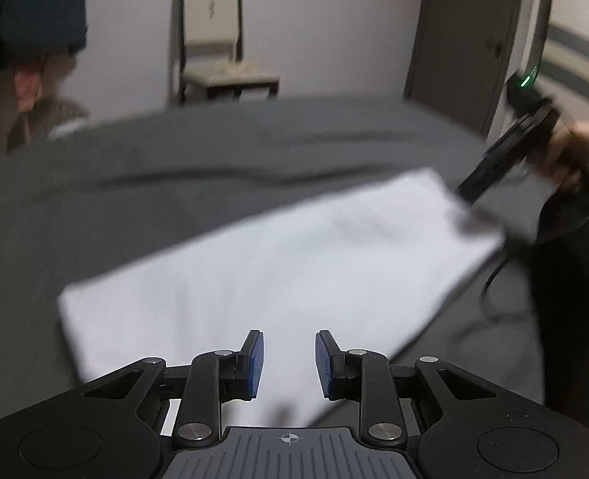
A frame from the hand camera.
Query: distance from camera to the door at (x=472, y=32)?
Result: 1936 mm
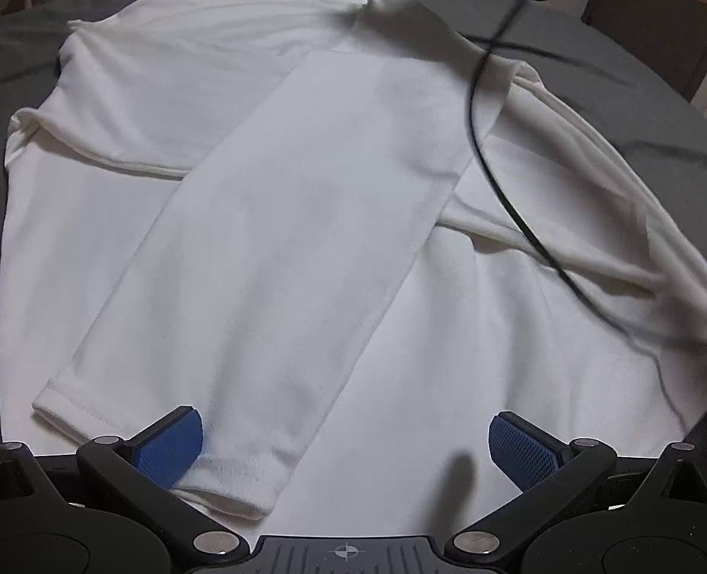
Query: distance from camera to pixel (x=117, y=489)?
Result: 70 mm
